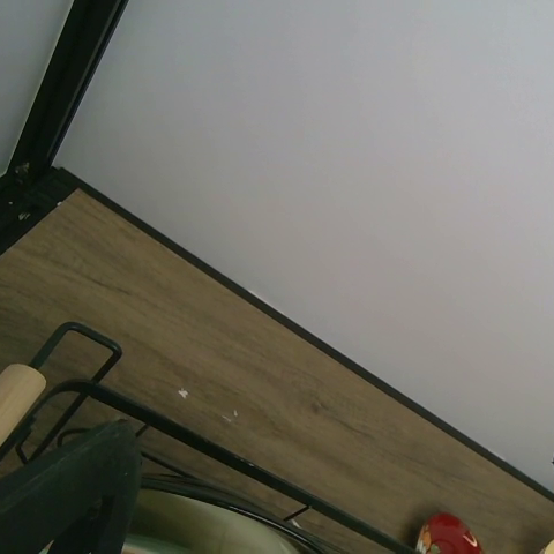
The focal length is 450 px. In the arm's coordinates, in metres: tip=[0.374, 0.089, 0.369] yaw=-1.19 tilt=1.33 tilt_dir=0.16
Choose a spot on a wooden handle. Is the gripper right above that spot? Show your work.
Wooden handle: at (8, 398)
Going straight down, the gripper lands: left of the image
Gap right in the image ≈ -0.059 m, after correcting for the viewing angle (in raw pixels, the point is right of the landing spot)
Gap up in the image ≈ 0.060 m
Image right, in the arm's axes = (cos(yaw), sin(yaw)) = (cos(-1.19), sin(-1.19)) = (0.372, -0.928)
Image up, in the arm's axes = (-sin(yaw), cos(yaw)) = (0.928, 0.372)
Move = gap right · image right + gap up · image up = -0.059 · (0.372, -0.928) + 0.060 · (0.928, 0.372) = (0.034, 0.077) m
Goal = tip + move = (0.374, 0.089) + (0.034, 0.077) = (0.408, 0.166) m
Distance to move = √(0.034² + 0.077²) = 0.084 m
Lined up (within 0.02 m)? 0.084 ≥ 0.02, so no
